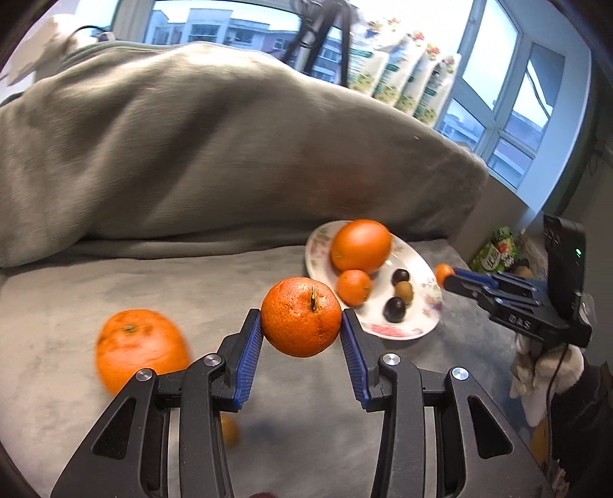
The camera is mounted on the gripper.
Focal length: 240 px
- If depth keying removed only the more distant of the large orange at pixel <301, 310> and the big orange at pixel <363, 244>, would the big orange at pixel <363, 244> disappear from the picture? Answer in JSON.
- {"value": "yes"}
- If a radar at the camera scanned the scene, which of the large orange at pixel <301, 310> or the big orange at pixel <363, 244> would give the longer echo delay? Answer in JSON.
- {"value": "the big orange"}
